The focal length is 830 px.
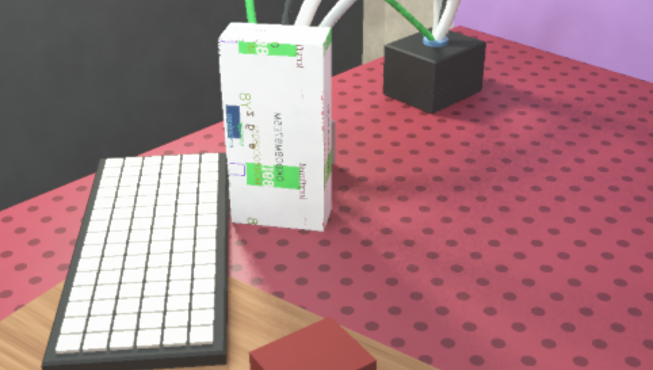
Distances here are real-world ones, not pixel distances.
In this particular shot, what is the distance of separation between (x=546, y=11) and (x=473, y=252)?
0.495 m

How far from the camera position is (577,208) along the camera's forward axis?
0.776m

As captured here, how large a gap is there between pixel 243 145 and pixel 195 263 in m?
0.111

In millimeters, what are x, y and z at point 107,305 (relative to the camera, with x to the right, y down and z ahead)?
(-167, 92, 626)

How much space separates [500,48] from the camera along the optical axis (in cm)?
112.1

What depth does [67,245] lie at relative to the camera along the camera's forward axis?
72.5 cm

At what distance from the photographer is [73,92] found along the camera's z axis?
40.27 inches

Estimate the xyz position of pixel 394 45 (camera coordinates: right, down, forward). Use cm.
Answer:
(7.8, -16.1, 95.6)

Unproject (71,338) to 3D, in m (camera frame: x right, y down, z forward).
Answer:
(-0.185, 0.111, 0.594)

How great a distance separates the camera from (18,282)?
0.680 m

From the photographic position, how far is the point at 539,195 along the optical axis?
0.795 m

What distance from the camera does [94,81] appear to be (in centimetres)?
103.8

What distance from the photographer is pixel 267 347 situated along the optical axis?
19.71 inches

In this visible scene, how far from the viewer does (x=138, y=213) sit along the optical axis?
73.7 centimetres
